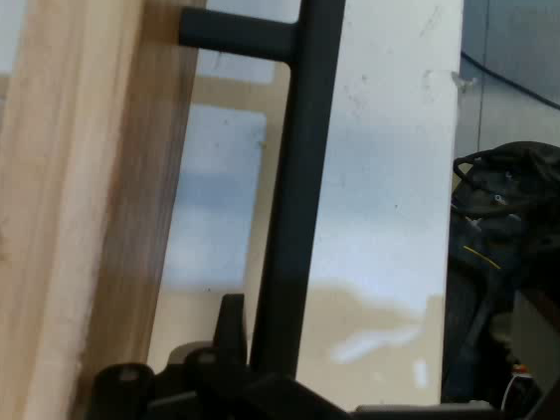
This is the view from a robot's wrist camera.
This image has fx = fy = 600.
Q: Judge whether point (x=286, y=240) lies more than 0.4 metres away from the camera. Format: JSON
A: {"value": false}
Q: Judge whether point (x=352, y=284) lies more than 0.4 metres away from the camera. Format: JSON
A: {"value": false}
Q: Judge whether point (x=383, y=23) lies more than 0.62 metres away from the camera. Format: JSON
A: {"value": false}
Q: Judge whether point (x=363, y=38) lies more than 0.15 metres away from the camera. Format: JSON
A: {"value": true}
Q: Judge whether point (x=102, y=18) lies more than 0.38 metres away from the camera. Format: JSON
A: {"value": false}
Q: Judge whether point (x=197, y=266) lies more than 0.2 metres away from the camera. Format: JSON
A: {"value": true}
